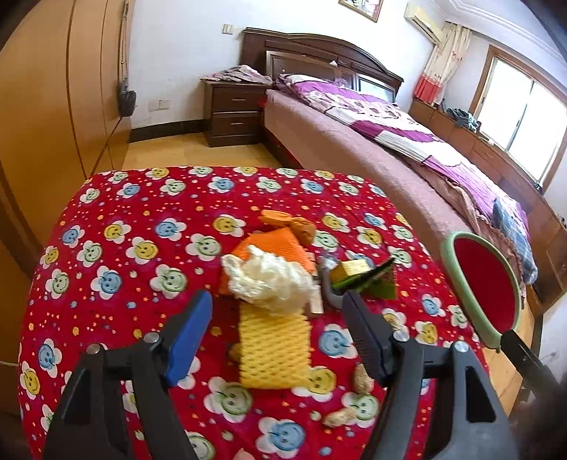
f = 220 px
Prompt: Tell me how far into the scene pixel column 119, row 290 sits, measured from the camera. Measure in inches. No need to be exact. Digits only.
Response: 7

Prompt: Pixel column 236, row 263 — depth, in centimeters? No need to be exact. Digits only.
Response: 17

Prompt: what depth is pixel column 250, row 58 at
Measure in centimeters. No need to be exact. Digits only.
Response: 142

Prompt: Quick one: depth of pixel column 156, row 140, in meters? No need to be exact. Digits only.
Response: 1.53

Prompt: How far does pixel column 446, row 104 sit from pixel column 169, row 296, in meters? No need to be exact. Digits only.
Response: 3.78

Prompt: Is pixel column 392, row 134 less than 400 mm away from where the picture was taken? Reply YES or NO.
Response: NO.

